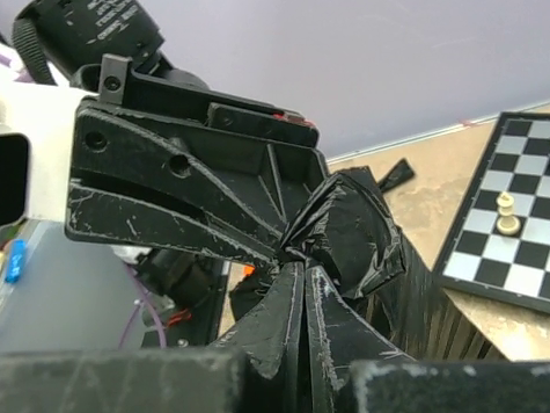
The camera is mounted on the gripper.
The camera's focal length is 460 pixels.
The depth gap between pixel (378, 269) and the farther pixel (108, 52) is 8.6 centimeters.
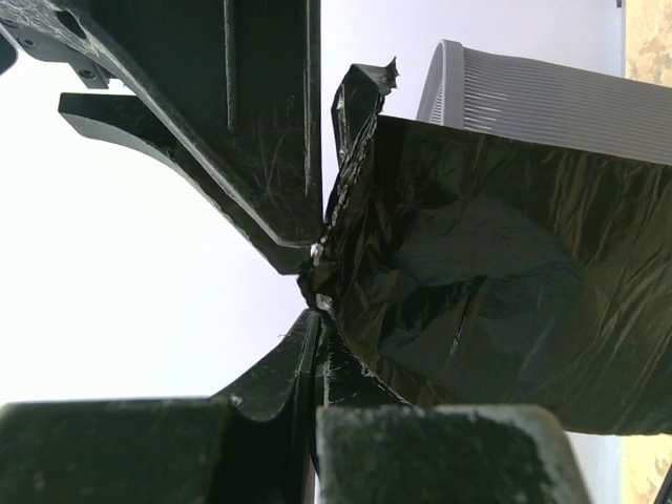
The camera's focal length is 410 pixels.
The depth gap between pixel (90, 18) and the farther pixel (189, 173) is 6.1 centimeters.
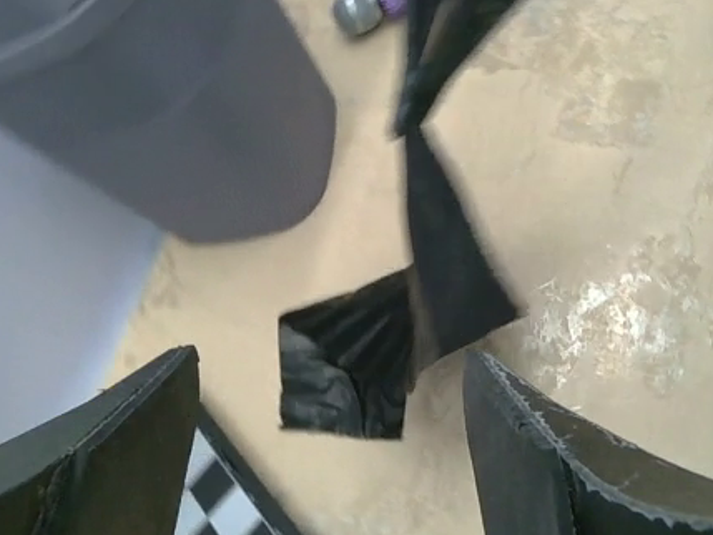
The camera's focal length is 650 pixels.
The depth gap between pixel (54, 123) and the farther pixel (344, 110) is 20.4 centimeters.
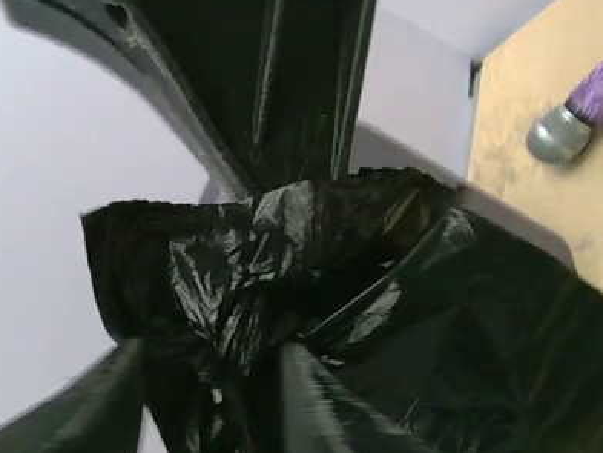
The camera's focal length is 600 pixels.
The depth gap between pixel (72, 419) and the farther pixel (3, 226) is 46.5 centimeters.
